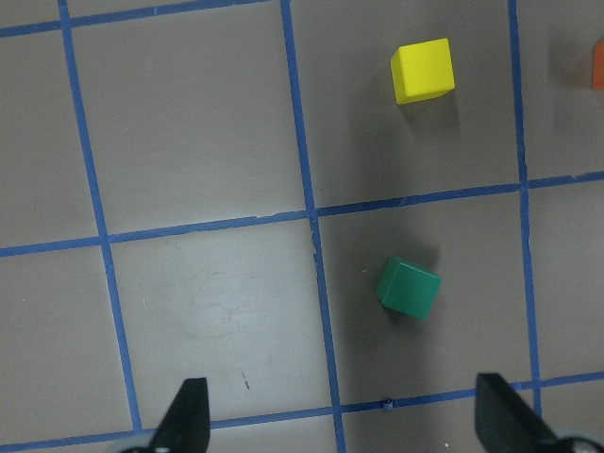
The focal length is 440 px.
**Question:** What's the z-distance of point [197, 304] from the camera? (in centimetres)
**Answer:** 50.8

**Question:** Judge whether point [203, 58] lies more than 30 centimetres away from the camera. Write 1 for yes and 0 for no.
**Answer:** 1

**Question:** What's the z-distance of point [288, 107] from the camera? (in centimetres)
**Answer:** 48.2

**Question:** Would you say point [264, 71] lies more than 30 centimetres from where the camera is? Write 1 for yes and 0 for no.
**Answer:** 1

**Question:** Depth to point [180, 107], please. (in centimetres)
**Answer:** 48.1

